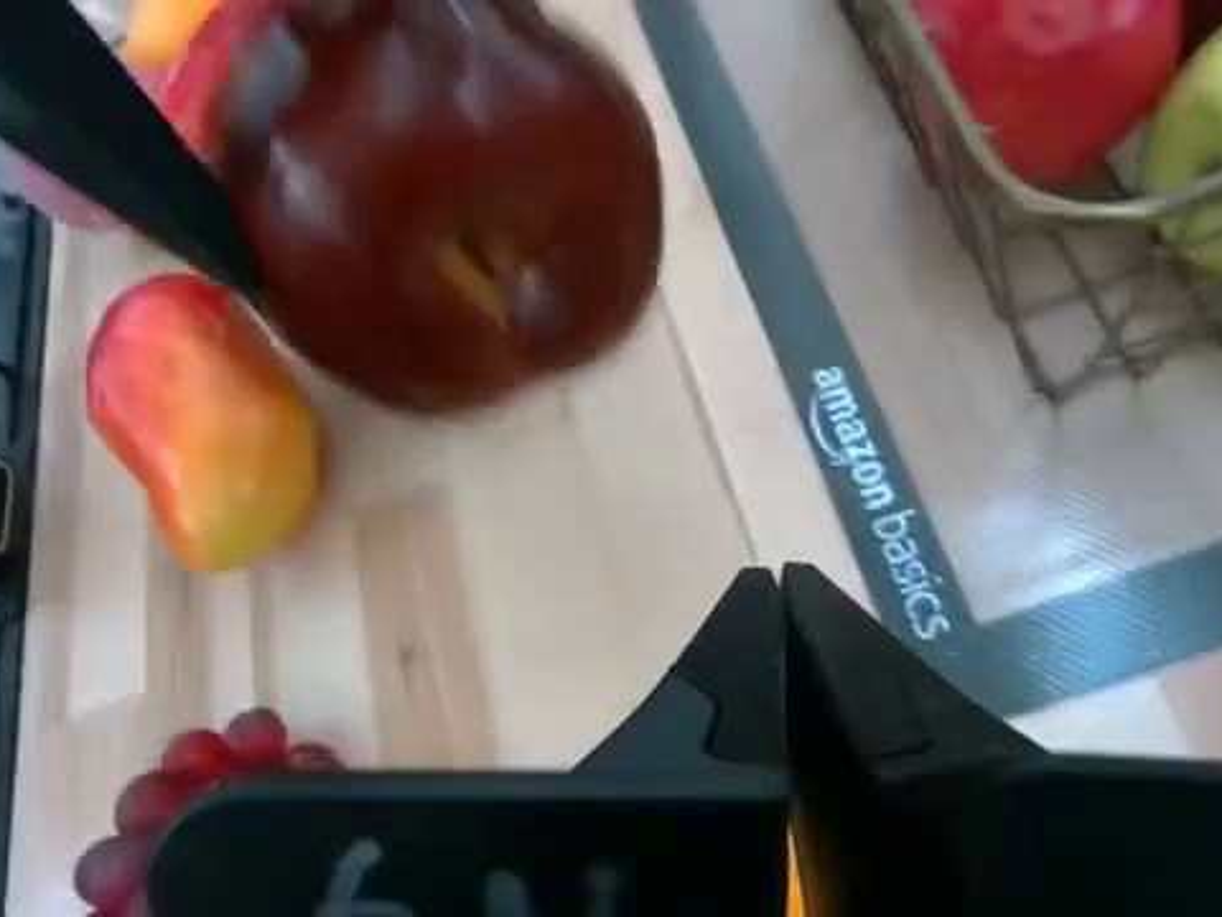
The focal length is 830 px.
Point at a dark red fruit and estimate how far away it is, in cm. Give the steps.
Location: (199, 755)
Edges: (168, 745), (237, 766)
Size in the image = √((237 - 168)² + (766 - 745)²) = 72 px
Real size ≈ 2.1 cm
Distance from the camera = focal length · real size / size in the image = 830 · 2.1 / 72 = 24.2 cm
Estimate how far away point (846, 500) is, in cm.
25.2
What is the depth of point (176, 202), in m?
0.115
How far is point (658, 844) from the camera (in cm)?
3.4
